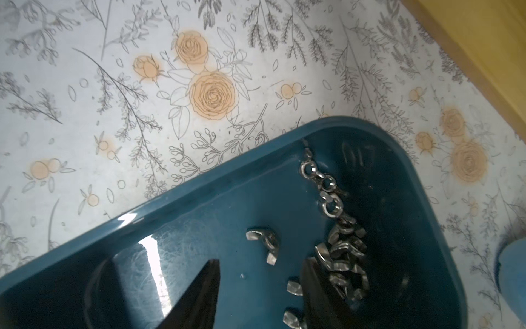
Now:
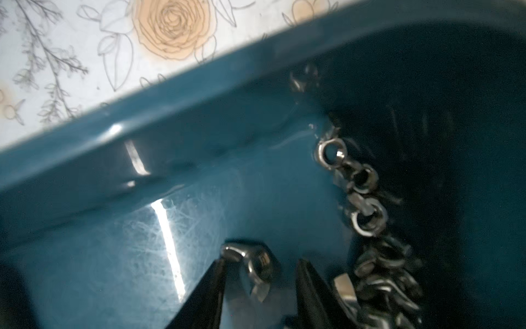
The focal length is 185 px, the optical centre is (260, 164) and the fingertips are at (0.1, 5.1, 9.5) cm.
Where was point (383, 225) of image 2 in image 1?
[341, 210]
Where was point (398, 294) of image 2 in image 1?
[353, 249]
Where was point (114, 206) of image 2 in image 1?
[181, 209]
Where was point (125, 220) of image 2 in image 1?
[185, 219]
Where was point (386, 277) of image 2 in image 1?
[346, 241]
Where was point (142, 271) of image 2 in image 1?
[196, 252]
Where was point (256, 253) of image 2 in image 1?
[267, 234]
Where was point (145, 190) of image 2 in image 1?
[200, 199]
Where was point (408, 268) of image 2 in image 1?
[357, 234]
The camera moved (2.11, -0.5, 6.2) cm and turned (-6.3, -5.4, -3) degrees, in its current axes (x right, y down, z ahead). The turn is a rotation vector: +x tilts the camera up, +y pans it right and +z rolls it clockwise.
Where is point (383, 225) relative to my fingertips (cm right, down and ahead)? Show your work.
Match in image 1: (341, 210)
Lens distortion: small
Without the rotation = (341, 210) rotated by (6.3, 5.4, 3) degrees = (358, 195)
Disparity in y = 195 - 225 = -30 px
Pixels from centre = 195 - 164 = 31 px
Depth = (focal length · move down - pixels from centre · move ahead) / disparity = (185 · (-0.5) - 31 · 6.2) / (-30) = (-92.5 - 192.2) / (-30) = -284.7 / (-30) = 9.5 cm
Right of the camera ≈ 6.3 cm
Down from the camera ≈ 2.9 cm
Offset = (right, down, depth) - fingertips = (6.3, 2.9, 9.5) - (0.1, 5.1, 9.5) = (6.2, -2.2, 0.0) cm
Between the fingers? no
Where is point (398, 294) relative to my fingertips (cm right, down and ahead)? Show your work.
Match in image 1: (353, 249)
Lens distortion: small
Without the rotation = (353, 249) rotated by (6.3, 5.4, 3) degrees = (367, 234)
Disparity in y = 234 - 294 = -60 px
Pixels from centre = 234 - 164 = 70 px
Depth = (focal length · move down - pixels from centre · move ahead) / disparity = (185 · (-0.5) - 70 · 6.2) / (-60) = (-92.5 - 434) / (-60) = -526.5 / (-60) = 8.8 cm
Right of the camera ≈ 6.6 cm
Down from the camera ≈ 5.8 cm
Offset = (right, down, depth) - fingertips = (6.6, 5.8, 8.8) - (0.1, 5.1, 9.5) = (6.5, 0.7, -0.7) cm
Between the fingers? no
